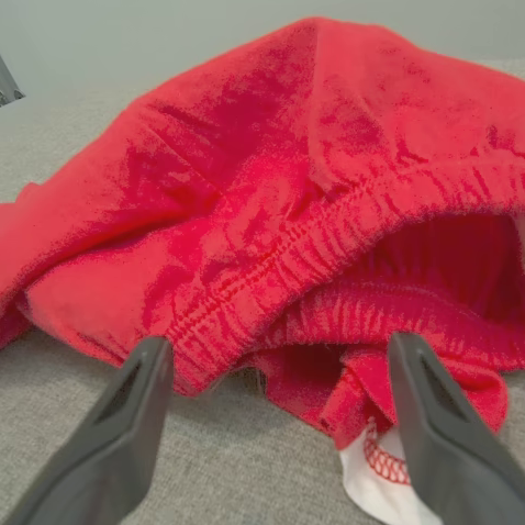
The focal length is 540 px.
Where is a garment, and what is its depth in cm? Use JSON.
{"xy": [332, 197], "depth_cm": 13.1}
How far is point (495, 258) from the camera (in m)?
0.14
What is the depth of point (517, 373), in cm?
15.0
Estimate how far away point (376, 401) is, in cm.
13.3
